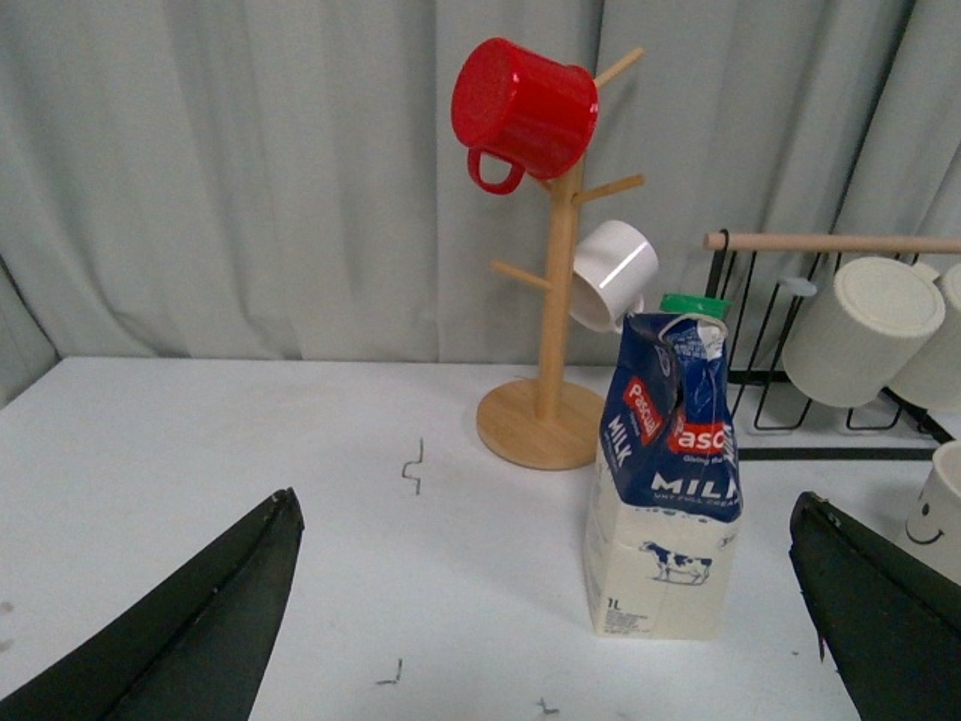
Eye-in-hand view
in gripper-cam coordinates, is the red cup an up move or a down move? Up.
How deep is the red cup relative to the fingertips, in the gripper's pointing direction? 0.301 m.
